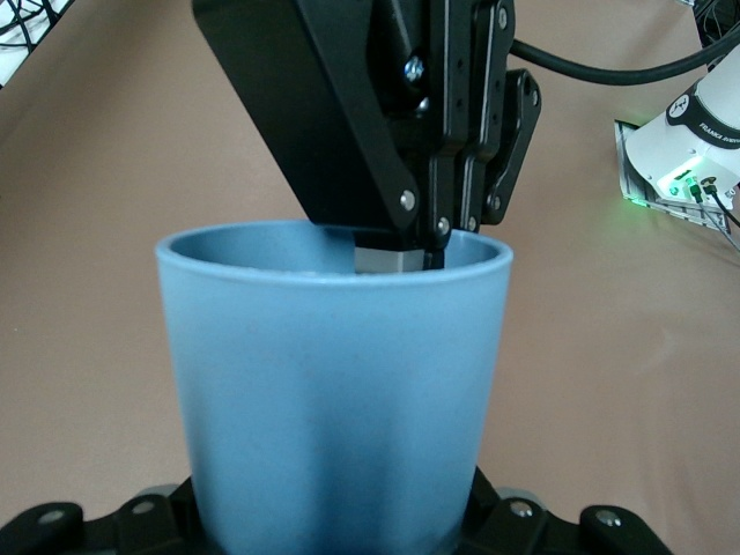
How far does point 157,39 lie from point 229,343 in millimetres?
735

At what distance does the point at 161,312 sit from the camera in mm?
490

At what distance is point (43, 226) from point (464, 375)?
567 mm

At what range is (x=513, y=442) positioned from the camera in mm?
510

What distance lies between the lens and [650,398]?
569mm

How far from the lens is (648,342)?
0.61m

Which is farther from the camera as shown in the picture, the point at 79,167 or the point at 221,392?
the point at 79,167

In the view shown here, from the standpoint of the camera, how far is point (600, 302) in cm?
61.6

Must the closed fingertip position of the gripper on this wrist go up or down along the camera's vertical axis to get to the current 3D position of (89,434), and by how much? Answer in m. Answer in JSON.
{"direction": "down", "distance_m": 0.084}

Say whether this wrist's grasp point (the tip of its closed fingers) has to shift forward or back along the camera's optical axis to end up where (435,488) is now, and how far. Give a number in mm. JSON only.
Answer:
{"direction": "back", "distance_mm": 65}

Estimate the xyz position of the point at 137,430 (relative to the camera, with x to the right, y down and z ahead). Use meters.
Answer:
(-0.233, 0.146, 0.438)

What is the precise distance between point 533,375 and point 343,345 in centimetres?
51.4

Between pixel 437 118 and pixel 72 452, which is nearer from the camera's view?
pixel 437 118

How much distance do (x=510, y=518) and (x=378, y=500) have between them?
0.04 m

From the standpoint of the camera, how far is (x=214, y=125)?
612 millimetres

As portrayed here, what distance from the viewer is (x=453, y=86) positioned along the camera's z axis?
0.415 ft

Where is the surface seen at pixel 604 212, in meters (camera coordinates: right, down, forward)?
(0.361, -0.110, 0.697)

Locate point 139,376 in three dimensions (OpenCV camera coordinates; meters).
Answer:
(-0.241, 0.097, 0.458)

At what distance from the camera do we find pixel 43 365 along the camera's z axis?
442 millimetres

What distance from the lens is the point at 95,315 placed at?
472mm

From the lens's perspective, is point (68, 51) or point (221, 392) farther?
point (68, 51)

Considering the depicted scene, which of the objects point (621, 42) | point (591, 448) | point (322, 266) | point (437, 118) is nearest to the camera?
point (437, 118)

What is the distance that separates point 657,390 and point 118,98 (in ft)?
2.64

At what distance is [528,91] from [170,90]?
592 millimetres

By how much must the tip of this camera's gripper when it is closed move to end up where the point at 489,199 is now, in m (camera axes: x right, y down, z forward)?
(0.054, -0.093, 0.004)

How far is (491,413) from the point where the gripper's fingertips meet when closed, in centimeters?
39.3

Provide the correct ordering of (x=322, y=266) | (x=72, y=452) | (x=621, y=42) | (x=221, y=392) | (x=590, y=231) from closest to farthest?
(x=221, y=392) → (x=322, y=266) → (x=72, y=452) → (x=590, y=231) → (x=621, y=42)
